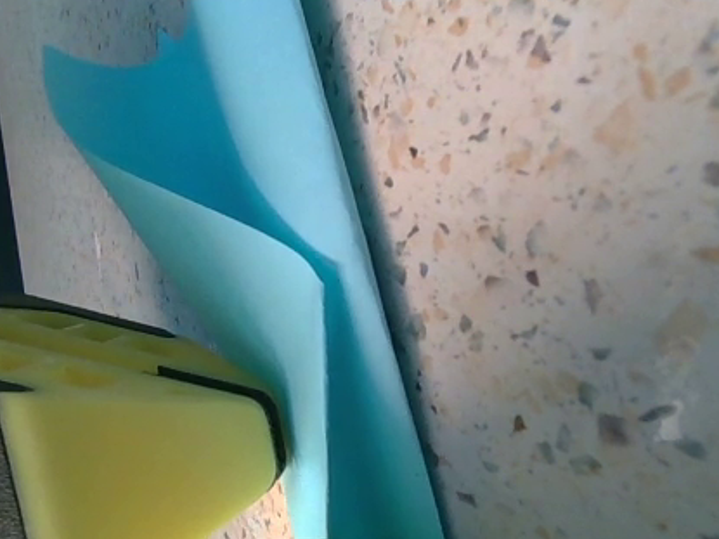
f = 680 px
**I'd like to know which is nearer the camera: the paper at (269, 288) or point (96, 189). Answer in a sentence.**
Of point (96, 189) and the paper at (269, 288), the one nearer the lens is the paper at (269, 288).

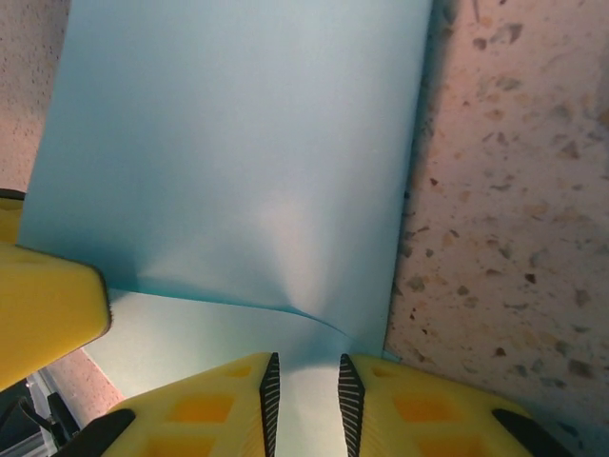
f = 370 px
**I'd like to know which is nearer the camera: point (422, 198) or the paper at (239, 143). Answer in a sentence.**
Of the paper at (239, 143) and point (422, 198), the one nearer the lens is point (422, 198).

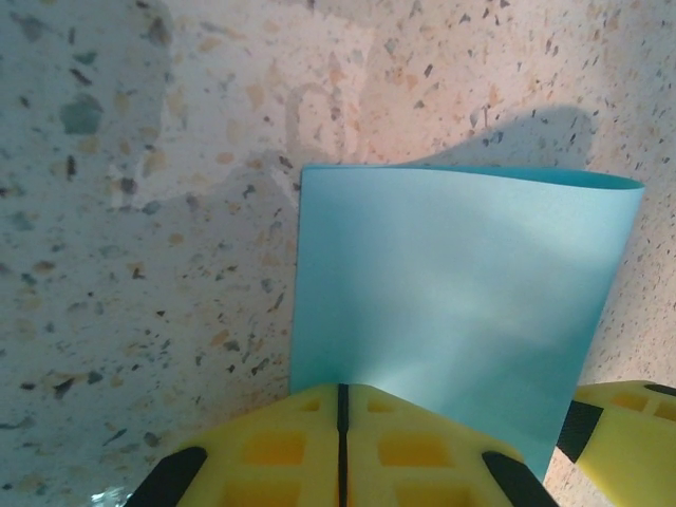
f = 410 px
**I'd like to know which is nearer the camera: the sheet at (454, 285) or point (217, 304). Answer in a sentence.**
Of point (217, 304) and the sheet at (454, 285), the one nearer the lens is point (217, 304).

